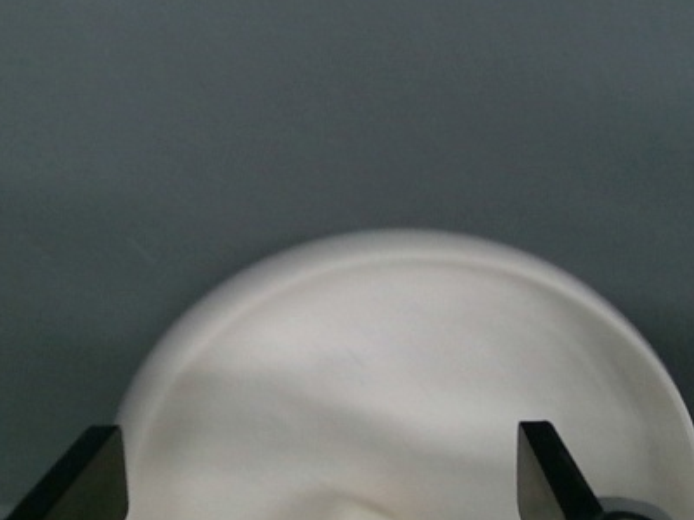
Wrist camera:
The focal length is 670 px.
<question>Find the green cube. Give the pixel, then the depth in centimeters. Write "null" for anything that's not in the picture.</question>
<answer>null</answer>
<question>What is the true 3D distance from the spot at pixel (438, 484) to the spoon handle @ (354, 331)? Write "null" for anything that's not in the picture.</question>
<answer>null</answer>
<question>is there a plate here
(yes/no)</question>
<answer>Yes</answer>
